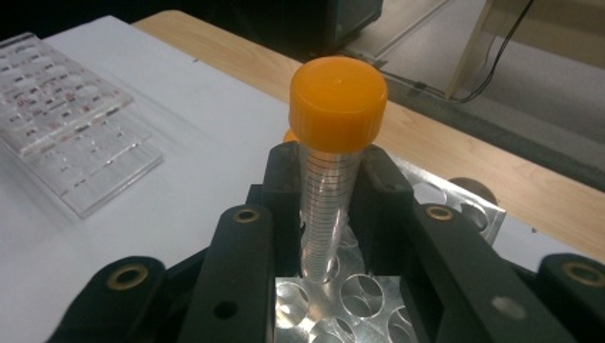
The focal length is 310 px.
**Does a 0.31 inches opening suffice to grasp the smooth orange screw cap at x=337, y=85 across its width? True or false?**
false

**How far away from the viewer does the smooth orange screw cap at x=337, y=85 sit, in inches?**
about 2.5 inches

